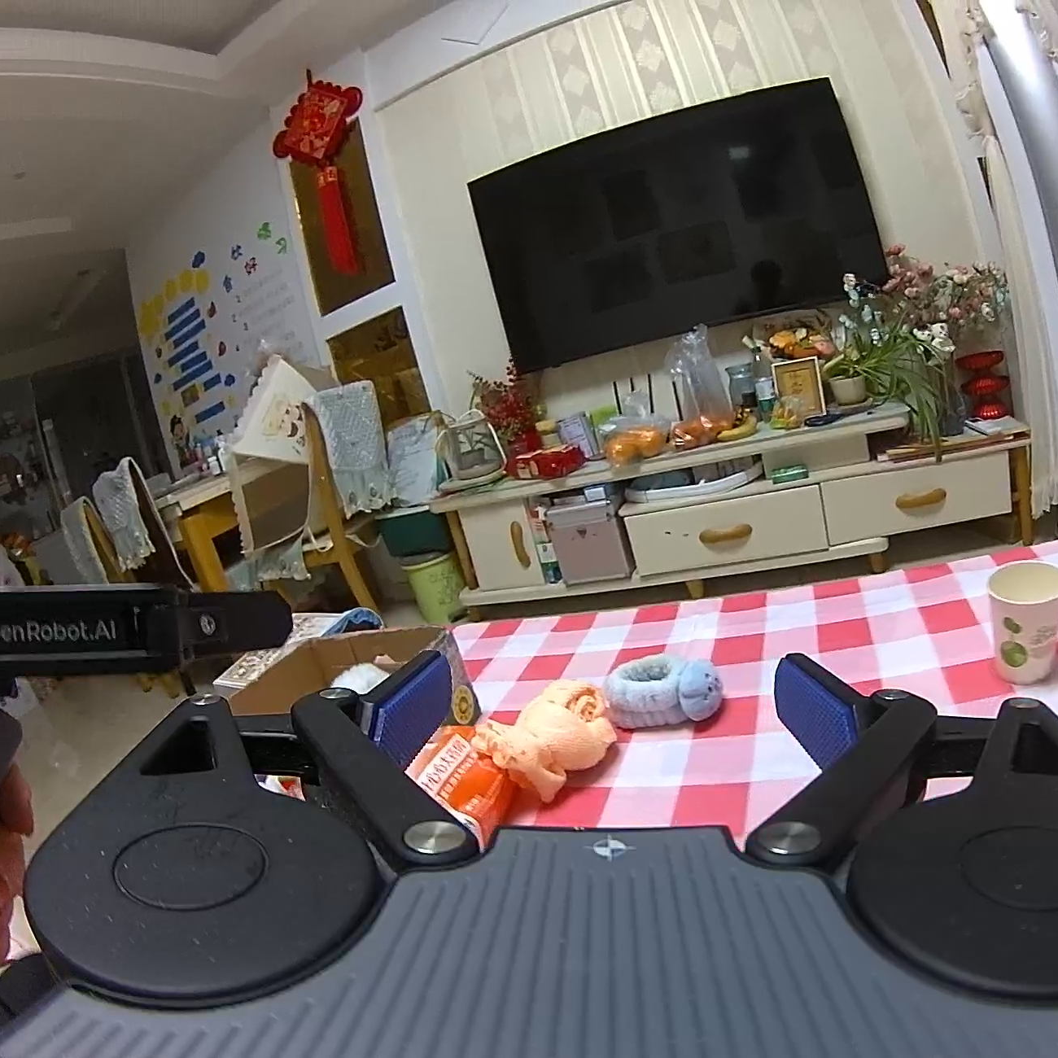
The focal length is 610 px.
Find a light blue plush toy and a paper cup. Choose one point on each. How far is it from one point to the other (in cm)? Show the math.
Light blue plush toy: pixel (651, 692), depth ≈ 50.3 cm
Paper cup: pixel (1017, 585), depth ≈ 43.3 cm
Gap across the image ≈ 32.9 cm
Depth gap = 50.3 - 43.3 = 7.0 cm
Total distance = √(gap across the image² + depth gap²) = √(32.9² + 7.0²) = 33.6 cm
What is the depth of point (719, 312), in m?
1.680
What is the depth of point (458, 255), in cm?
185.4
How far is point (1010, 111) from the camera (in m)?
1.001
